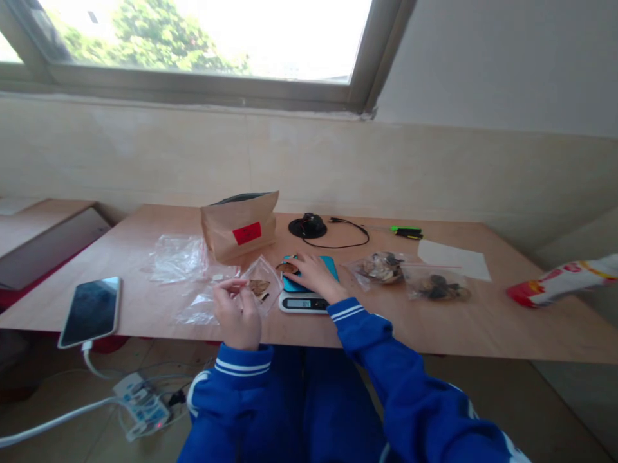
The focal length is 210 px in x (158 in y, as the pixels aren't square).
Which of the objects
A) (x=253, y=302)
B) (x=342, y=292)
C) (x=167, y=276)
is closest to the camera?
(x=253, y=302)

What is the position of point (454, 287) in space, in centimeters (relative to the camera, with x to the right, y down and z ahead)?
(32.8, 17.0, 50.2)

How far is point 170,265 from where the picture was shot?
471 mm

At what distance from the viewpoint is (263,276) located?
0.405m

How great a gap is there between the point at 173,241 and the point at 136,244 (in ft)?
0.375

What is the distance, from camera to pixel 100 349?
73.6 cm

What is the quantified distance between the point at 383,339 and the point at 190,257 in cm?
46.6

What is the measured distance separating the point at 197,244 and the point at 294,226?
298 millimetres

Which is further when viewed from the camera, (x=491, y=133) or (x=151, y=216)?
(x=151, y=216)

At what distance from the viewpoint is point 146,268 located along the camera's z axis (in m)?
0.457

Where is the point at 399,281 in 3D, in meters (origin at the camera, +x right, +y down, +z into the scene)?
(0.207, 0.153, 0.494)

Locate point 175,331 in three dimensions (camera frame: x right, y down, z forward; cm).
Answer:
(-24.6, 24.6, 35.5)

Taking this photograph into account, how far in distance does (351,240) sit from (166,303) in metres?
0.512

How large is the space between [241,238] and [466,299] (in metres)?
0.536

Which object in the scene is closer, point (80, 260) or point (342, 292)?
point (342, 292)

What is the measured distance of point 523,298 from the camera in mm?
500

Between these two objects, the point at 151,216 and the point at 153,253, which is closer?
the point at 153,253

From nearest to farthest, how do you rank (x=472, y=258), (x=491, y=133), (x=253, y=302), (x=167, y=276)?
(x=253, y=302), (x=167, y=276), (x=491, y=133), (x=472, y=258)

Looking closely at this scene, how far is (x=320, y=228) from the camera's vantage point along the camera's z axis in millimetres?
654

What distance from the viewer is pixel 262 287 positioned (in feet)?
1.225

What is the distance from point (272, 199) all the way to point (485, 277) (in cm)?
59.3

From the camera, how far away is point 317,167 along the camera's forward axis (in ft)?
1.990

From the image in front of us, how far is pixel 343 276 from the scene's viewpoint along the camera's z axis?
514mm
